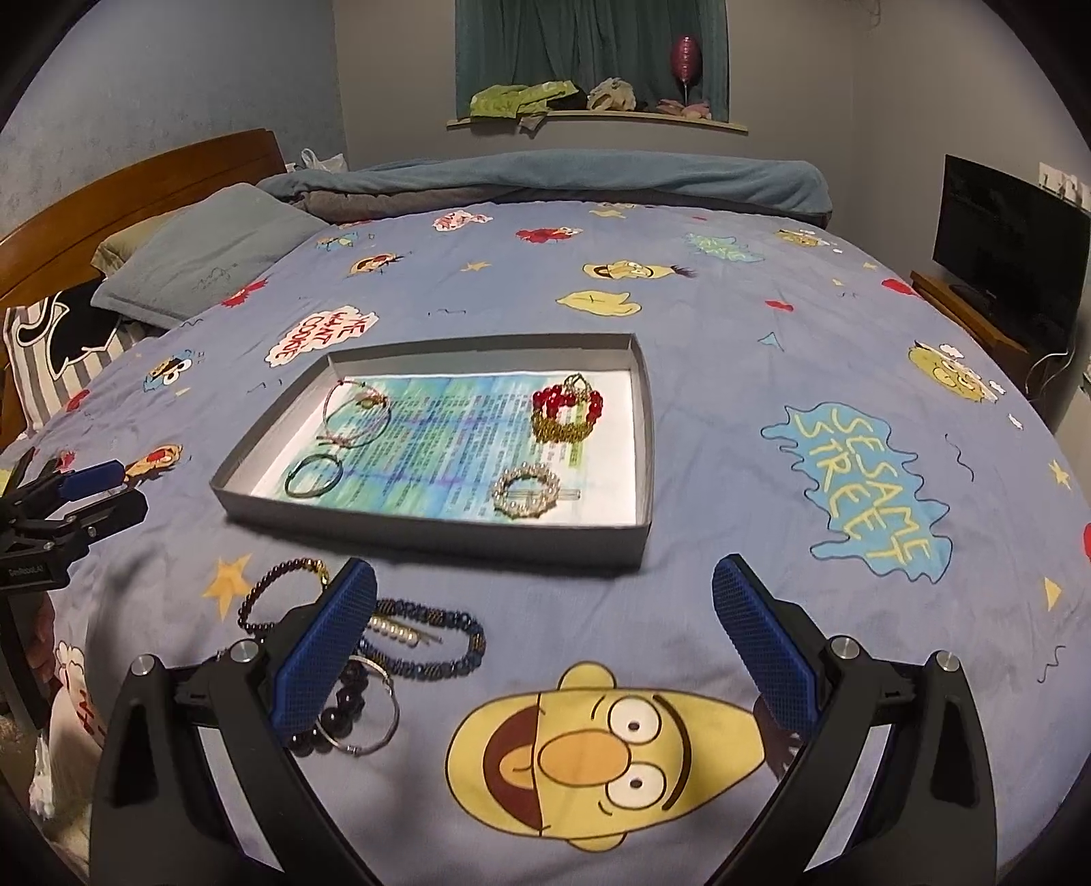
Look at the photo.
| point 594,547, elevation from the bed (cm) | 2.3 |
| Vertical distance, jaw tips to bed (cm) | 7.5 |
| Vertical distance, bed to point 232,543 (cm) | 0.0 |
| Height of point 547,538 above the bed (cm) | 2.9 |
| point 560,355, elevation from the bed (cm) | 1.6 |
